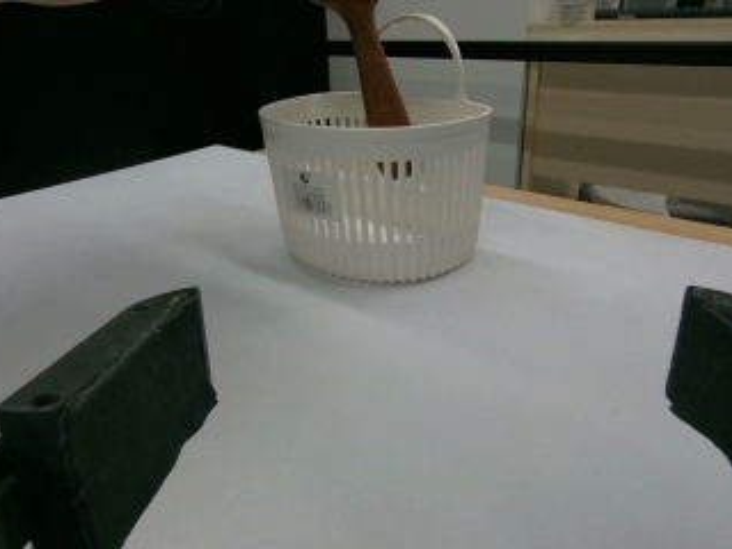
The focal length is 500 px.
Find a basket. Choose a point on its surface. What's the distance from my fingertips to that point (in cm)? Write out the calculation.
Where the fingertips would meet: pixel (433, 312), depth: about 11.2 cm
Basket: pixel (376, 186), depth: about 29.0 cm
Ahead = object depth - fingertip depth = 29.0 - 11.2 = 17.8 cm
Right of the fingertips: about -1.9 cm
Down from the fingertips: about -6.0 cm
Distance = sqrt(ahead^2 + right^2 + down^2) = sqrt(17.8^2 + (-1.9)^2 + (-6.0)^2) = 18.9 cm
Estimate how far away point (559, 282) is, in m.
0.326
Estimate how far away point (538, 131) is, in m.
1.454
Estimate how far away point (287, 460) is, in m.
0.200
